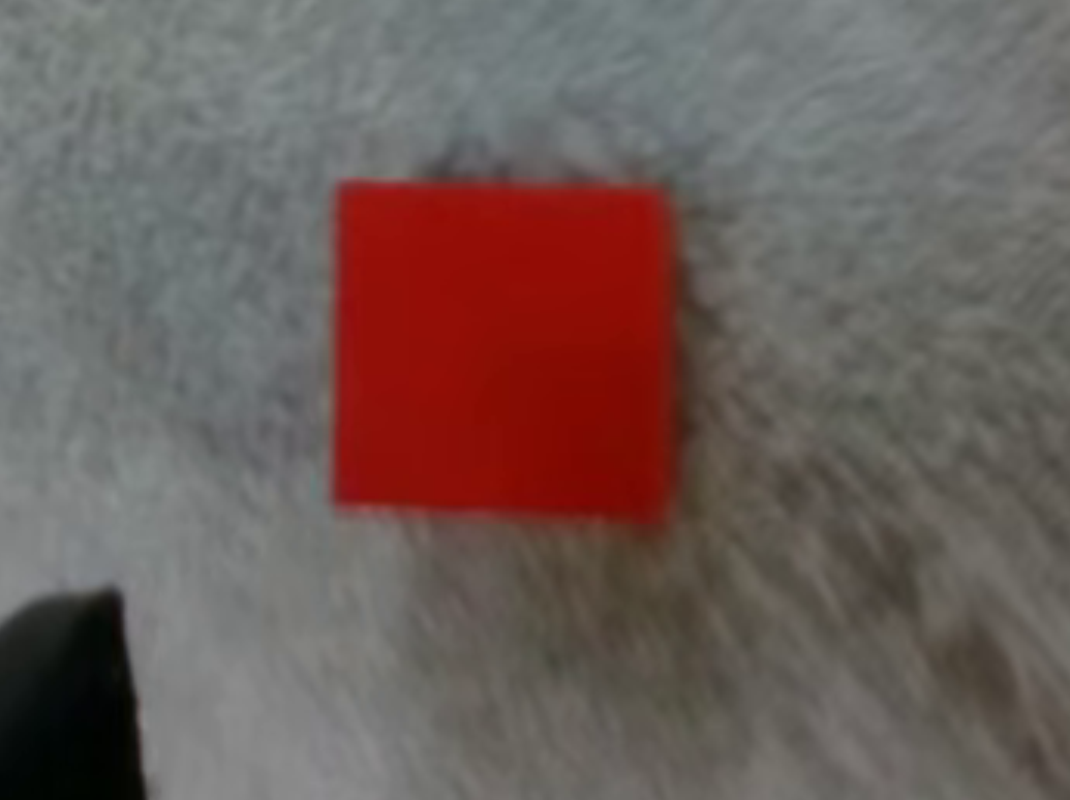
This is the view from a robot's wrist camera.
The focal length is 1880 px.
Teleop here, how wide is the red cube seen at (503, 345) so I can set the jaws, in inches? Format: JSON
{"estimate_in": 1.6}
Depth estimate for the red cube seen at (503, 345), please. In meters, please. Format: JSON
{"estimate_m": 0.226}
